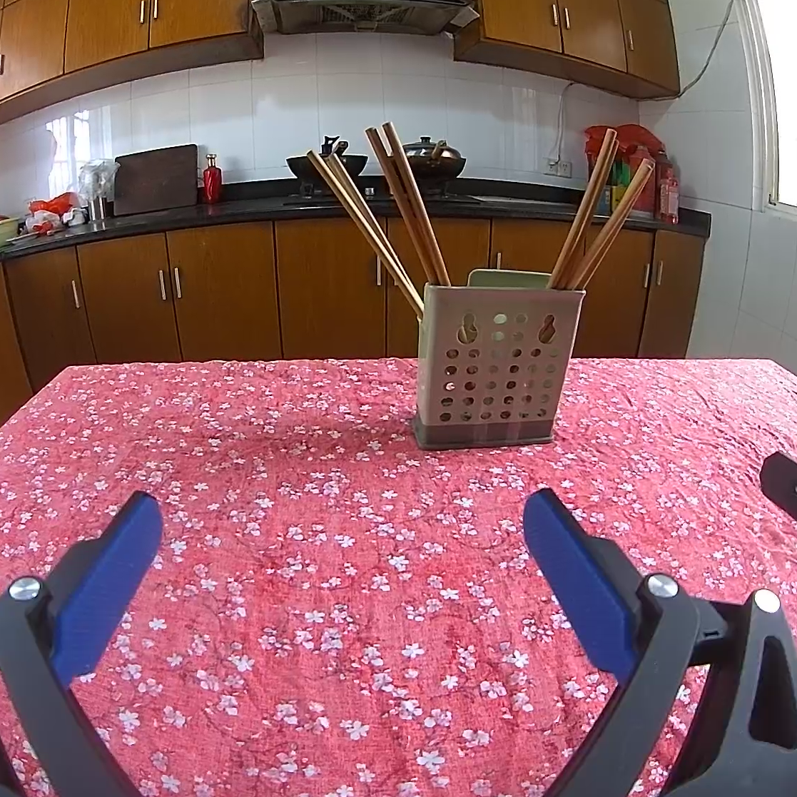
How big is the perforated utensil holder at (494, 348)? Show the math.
True size ~ 15.6 cm
Opposite edges: (492, 446), (504, 271)
Apparent size = sqrt((504 - 492)**2 + (446 - 271)**2) = 175 px
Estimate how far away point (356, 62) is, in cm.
164.3
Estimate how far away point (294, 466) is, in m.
0.36
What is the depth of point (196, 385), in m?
0.49
